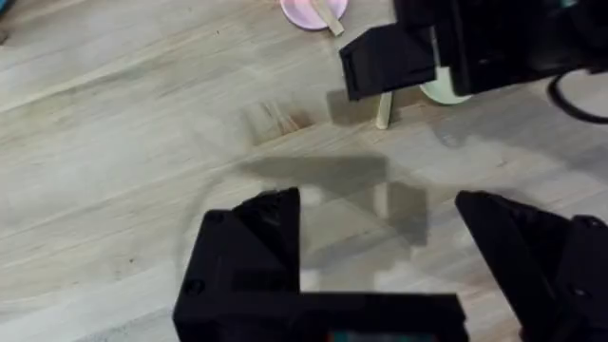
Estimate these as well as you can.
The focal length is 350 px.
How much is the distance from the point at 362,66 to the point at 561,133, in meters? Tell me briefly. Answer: From the point at 362,66 to the point at 561,133 it is 0.328 meters.
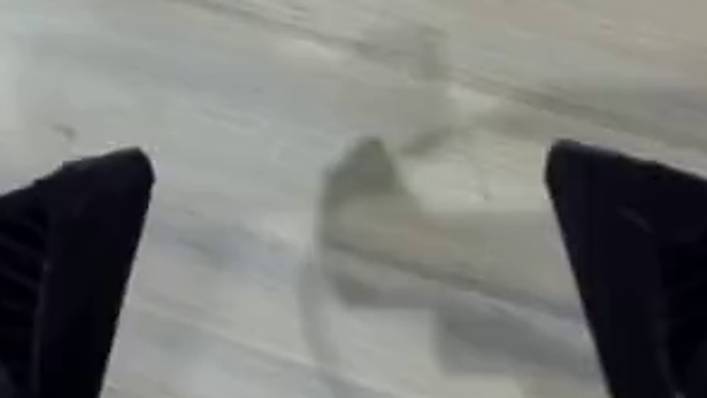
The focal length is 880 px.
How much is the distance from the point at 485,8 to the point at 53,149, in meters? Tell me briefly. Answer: From the point at 485,8 to the point at 53,149 it is 0.218 meters.
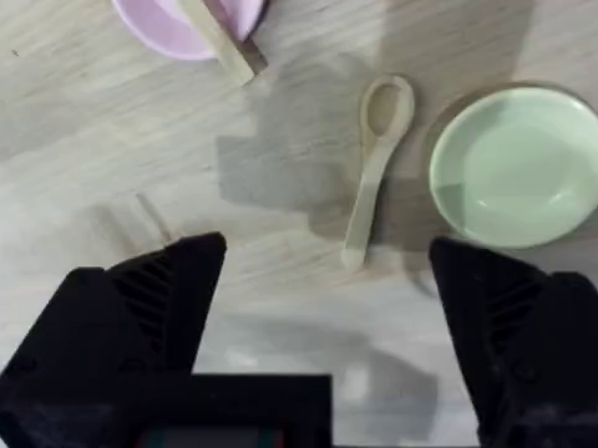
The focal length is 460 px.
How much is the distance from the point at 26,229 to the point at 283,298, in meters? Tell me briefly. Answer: From the point at 26,229 to the point at 283,298 it is 0.184 meters.
